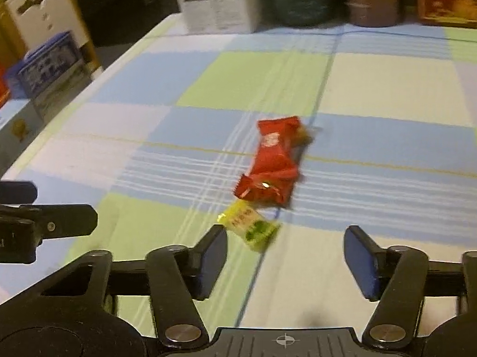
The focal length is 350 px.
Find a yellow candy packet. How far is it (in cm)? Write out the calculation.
Position in the image: (240, 216)
Opposite edges: (239, 235), (256, 211)
Apparent size = √((256 − 239)² + (235 − 211)²) = 29 px
Real size ≈ 2.3 cm
Depth = focal length × real size ÷ apparent size = 350 × 2.3 ÷ 29 = 27.8 cm
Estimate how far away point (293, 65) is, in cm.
46.8
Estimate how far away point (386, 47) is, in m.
0.475
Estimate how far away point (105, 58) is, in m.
0.952
